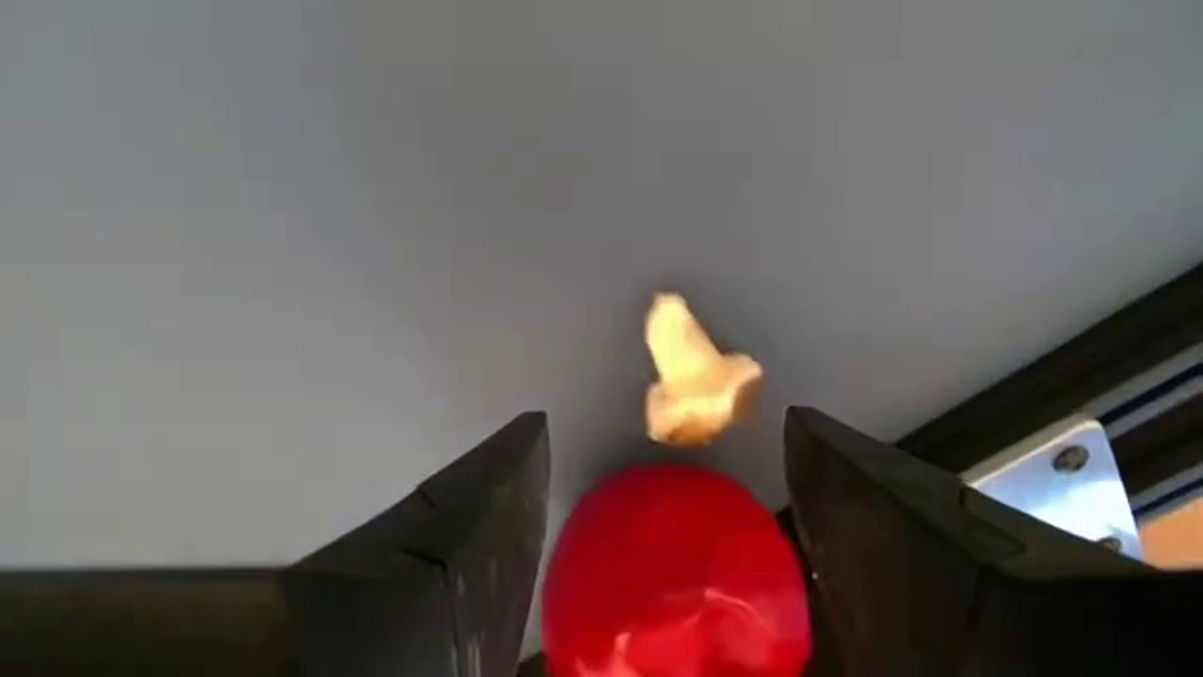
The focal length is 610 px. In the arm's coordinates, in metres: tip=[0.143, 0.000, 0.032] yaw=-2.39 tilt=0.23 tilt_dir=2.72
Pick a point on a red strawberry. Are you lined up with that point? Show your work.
Red strawberry: pixel (679, 576)
Where the gripper would land: (630, 319)
Gap right in the image ≈ 0.005 m
Gap up in the image ≈ -0.034 m
Image right, in the arm's axes = (cos(yaw), sin(yaw)) = (cos(-2.39), sin(-2.39)) = (-0.731, -0.683)
Image up, in the arm's axes = (-sin(yaw), cos(yaw)) = (0.683, -0.731)
Move = gap right * image right + gap up * image up = 0.005 * (-0.731, -0.683) + (-0.034) * (0.683, -0.731) = (-0.027, 0.021) m
Target = tip + move = (0.143, 0.000) + (-0.027, 0.021) = (0.116, 0.021) m
Distance to move = sqrt((-0.027)^2 + 0.021^2) = 0.034 m
Lined up (within 0.02 m)? 0.034 >= 0.02, so no
